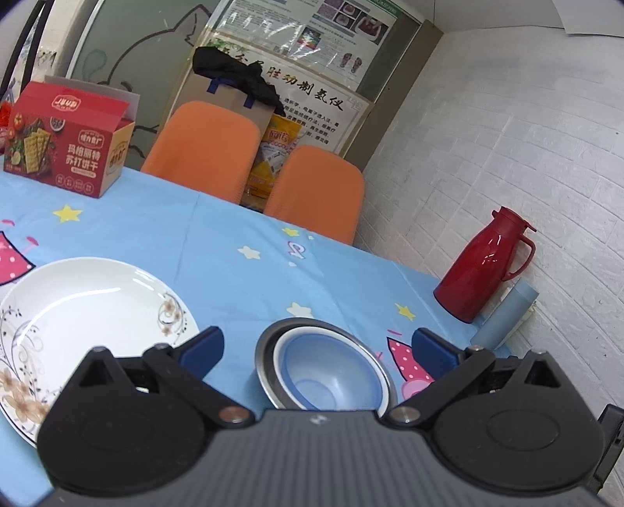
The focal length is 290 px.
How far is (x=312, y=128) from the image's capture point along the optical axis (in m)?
1.348

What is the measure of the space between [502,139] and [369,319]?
0.742 metres

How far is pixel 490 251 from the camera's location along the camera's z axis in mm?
594

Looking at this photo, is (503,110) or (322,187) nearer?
(503,110)

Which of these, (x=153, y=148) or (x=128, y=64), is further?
(x=128, y=64)

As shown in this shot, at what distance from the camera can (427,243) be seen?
942 mm

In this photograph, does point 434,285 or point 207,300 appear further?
point 434,285

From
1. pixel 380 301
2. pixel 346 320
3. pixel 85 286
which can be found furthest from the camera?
pixel 380 301

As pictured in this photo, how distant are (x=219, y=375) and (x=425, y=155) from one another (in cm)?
111.1

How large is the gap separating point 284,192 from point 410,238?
0.485m

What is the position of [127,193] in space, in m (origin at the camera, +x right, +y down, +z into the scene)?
(-0.323, -0.110, 0.396)

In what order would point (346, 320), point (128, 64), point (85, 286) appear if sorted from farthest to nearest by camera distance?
1. point (128, 64)
2. point (346, 320)
3. point (85, 286)

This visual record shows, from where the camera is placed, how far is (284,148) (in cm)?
128.9

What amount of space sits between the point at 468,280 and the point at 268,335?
0.540 metres

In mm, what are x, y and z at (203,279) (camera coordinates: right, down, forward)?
(-143, 24, 332)

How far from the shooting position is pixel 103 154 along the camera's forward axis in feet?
1.009

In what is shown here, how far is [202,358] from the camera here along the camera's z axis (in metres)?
0.111

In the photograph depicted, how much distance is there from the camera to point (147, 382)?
79mm

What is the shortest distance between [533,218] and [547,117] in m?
0.324

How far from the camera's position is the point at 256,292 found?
1.202ft

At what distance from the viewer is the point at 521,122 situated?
26.16 inches

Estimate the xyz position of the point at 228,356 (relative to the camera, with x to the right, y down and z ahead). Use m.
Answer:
(-0.090, 0.093, 0.257)

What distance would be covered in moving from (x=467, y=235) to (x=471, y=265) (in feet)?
0.707
